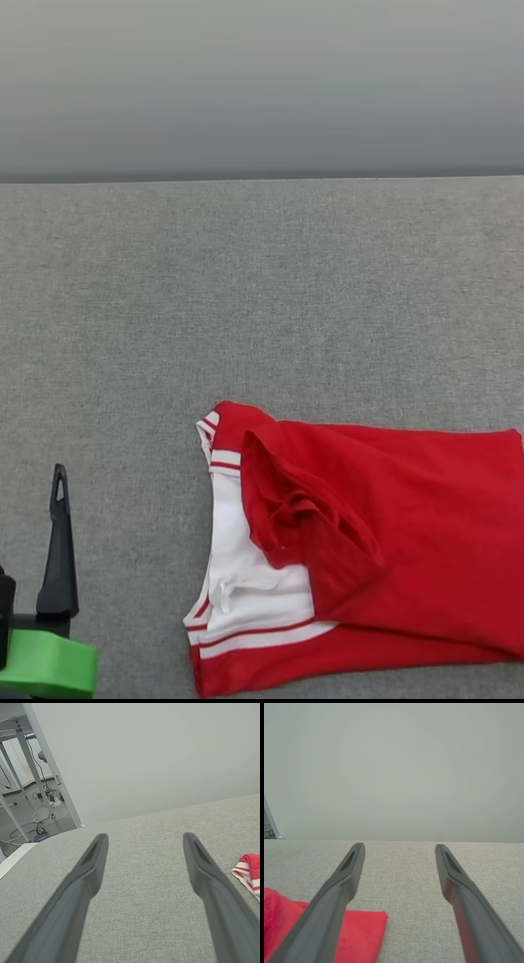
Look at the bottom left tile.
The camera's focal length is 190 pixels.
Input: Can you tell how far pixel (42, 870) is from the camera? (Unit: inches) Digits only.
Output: 14.8
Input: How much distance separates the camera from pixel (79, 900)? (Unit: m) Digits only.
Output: 0.071
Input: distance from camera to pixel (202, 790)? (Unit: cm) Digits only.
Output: 66.0
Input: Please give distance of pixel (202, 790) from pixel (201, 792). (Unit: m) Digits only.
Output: 0.007
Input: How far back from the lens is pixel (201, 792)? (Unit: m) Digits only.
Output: 0.664
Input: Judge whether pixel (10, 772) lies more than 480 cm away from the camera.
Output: No
